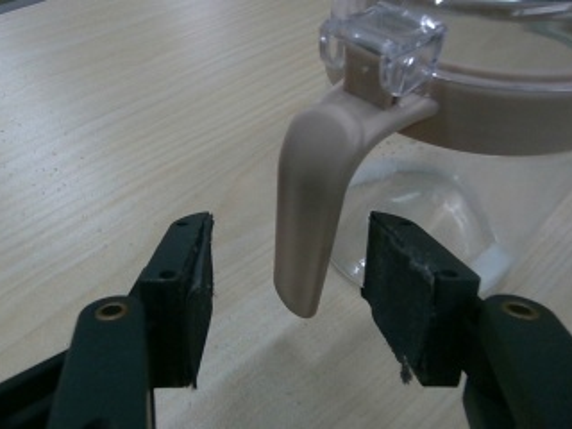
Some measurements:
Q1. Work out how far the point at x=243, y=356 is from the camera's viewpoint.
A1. The point at x=243, y=356 sits 13.9 centimeters from the camera.

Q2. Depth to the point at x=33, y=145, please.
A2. Measured from the camera, the point at x=33, y=145 is 21.7 centimeters away.

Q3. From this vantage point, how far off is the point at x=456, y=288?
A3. The point at x=456, y=288 has a depth from the camera of 7.2 centimeters.

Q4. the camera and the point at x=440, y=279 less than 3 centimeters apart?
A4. nope

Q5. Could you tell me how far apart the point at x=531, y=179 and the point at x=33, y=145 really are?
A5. The point at x=531, y=179 and the point at x=33, y=145 are 26.9 centimeters apart.

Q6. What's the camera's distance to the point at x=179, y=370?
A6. The camera is separated from the point at x=179, y=370 by 7.6 centimeters.

